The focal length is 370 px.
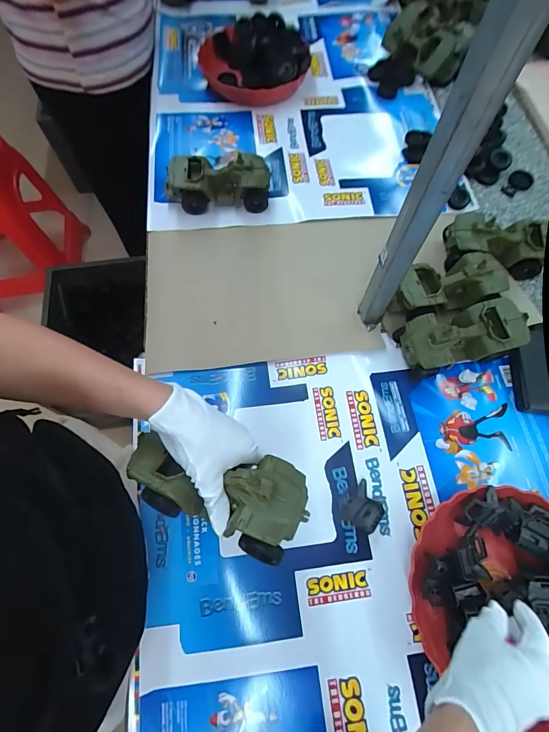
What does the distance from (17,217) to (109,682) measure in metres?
1.266

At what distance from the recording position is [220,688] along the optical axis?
41.7 cm

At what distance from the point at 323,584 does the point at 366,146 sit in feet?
2.564

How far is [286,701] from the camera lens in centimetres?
41.3

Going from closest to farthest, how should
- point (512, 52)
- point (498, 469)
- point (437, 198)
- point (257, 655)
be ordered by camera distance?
point (512, 52)
point (437, 198)
point (257, 655)
point (498, 469)

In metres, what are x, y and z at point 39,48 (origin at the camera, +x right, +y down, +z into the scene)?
(-0.452, -0.613, 0.707)

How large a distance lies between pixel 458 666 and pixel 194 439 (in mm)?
284

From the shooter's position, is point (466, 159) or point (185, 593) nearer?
point (466, 159)

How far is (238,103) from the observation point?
797mm

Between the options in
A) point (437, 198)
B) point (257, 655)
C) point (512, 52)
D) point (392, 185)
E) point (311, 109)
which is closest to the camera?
point (512, 52)

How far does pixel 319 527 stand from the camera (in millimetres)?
485

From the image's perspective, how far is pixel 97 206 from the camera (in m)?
1.593

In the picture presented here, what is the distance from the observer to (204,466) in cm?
33.9

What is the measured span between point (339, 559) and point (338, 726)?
0.165 metres

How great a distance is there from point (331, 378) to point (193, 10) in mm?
1008

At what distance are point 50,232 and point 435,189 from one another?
4.763 feet

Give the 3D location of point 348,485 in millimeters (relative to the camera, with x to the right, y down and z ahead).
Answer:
(101, 164, 502)

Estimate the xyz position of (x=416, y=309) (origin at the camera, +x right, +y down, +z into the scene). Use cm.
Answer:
(21.0, -8.3, 54.0)

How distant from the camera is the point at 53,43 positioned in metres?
0.696

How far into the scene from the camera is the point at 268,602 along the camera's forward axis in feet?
1.476

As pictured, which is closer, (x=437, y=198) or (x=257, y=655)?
(x=437, y=198)

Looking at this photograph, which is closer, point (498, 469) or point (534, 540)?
point (534, 540)

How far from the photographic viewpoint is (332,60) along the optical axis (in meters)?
0.877
